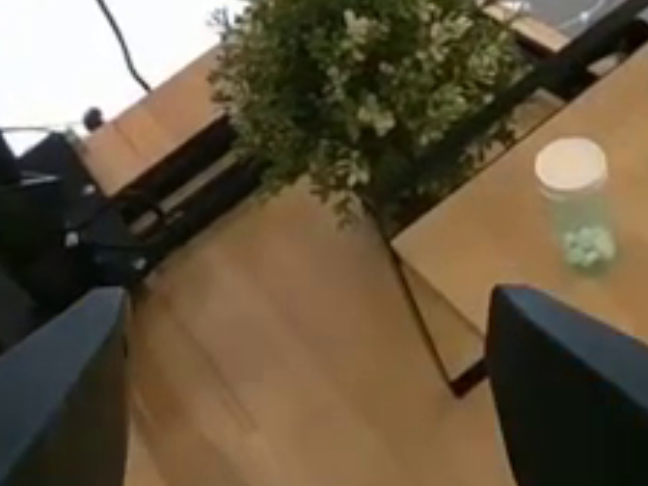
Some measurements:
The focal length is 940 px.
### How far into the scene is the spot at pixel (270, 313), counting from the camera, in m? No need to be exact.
0.64 meters

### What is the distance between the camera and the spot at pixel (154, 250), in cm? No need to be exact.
70 centimeters

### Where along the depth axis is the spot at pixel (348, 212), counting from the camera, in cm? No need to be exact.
53 centimeters

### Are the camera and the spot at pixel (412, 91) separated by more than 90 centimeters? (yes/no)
no

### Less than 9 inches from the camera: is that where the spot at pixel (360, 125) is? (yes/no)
no

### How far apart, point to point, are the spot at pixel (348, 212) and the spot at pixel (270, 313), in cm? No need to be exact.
14 centimeters

